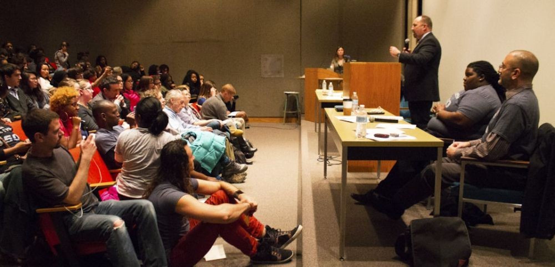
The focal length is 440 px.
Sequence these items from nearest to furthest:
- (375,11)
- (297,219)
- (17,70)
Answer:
1. (297,219)
2. (17,70)
3. (375,11)

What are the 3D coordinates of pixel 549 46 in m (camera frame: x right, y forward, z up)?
(2.19, 3.59, 0.70)

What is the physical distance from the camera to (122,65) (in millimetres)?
9883

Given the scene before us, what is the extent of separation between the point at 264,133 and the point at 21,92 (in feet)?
13.5

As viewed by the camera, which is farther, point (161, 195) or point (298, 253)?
point (298, 253)

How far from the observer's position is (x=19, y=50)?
9.31 meters

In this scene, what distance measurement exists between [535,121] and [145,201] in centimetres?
231

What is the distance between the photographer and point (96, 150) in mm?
3086

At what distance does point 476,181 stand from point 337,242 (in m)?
0.96

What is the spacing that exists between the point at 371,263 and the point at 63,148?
6.06ft

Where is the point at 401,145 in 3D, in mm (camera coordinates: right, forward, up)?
(703, 2518, -65)

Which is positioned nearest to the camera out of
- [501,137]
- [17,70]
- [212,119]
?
[501,137]

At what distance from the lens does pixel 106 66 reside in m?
9.68

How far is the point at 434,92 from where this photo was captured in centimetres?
419

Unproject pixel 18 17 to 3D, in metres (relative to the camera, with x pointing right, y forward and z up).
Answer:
(-5.97, 10.23, 2.68)

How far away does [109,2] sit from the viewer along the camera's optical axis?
9688mm

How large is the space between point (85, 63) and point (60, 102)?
16.2 ft

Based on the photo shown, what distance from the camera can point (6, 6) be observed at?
1030 centimetres

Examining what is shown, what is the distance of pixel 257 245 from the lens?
2711mm

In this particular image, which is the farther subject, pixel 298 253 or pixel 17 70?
pixel 17 70

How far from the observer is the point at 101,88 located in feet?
15.8

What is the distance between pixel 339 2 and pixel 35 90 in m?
6.19

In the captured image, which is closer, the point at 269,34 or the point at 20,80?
the point at 20,80
